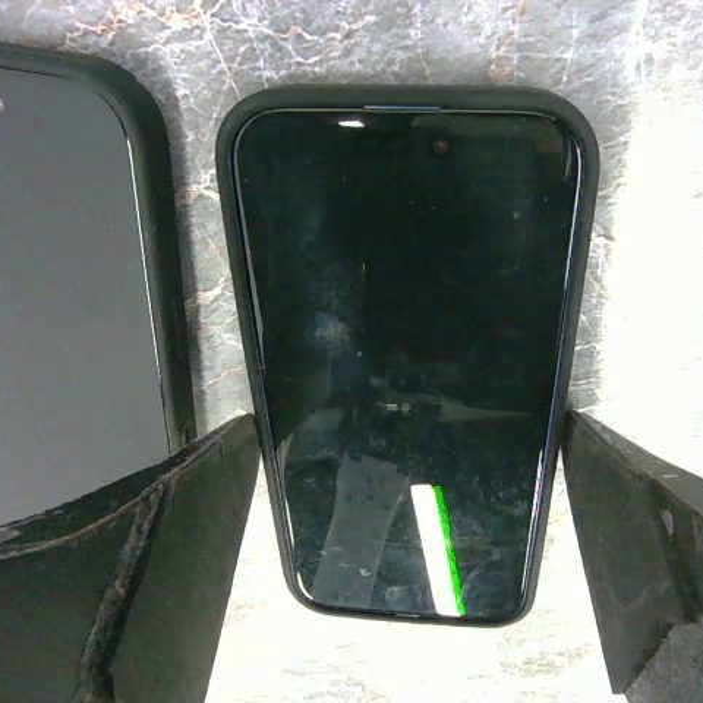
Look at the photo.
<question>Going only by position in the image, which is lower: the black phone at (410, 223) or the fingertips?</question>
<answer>the fingertips</answer>
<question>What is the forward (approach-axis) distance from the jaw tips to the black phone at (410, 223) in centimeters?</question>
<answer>1.5</answer>
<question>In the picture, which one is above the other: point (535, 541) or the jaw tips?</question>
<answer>the jaw tips</answer>
